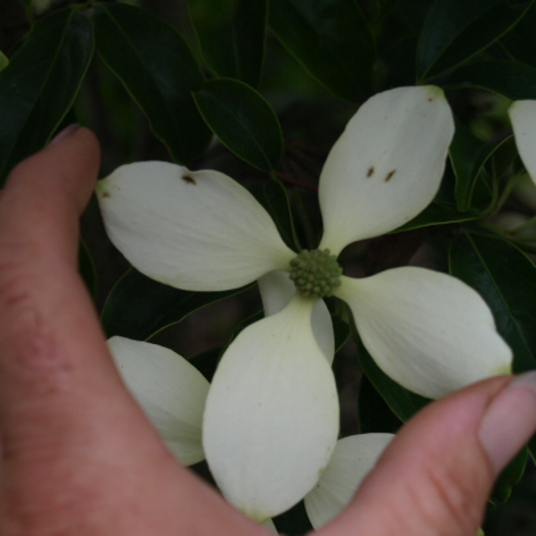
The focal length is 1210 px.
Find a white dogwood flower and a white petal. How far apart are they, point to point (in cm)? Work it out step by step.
White dogwood flower: pixel (283, 348), depth ~ 30.1 cm
White petal: pixel (270, 414), depth ~ 29.2 cm
Gap across the image ~ 1.6 cm
Depth gap = 30.1 - 29.2 = 0.9 cm
Total distance = sqrt(gap across the image**2 + depth gap**2) = sqrt(1.6**2 + 0.9**2) = 1.8 cm
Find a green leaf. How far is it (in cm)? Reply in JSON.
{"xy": [32, 94], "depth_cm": 34.3}
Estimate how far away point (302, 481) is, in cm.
28.8
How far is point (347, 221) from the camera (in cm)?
31.6
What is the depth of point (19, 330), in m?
0.262
